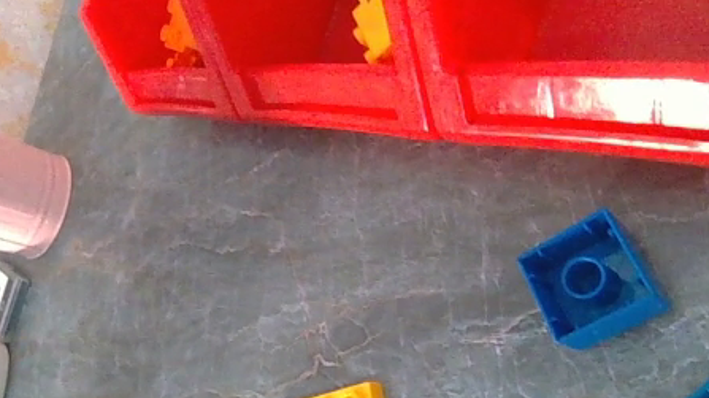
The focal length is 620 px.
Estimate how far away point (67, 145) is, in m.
0.52
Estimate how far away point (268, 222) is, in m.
0.33
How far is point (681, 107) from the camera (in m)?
0.16
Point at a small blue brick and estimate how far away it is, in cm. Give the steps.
Location: (592, 284)
Endpoints: (562, 233), (619, 334)
Size in pixels = √((619 − 562)² + (334 − 233)²) = 116 px
Actual size ≈ 3.5 cm
Distance from the camera = focal length × actual size ÷ size in pixels = 620 × 3.5 ÷ 116 = 18.7 cm
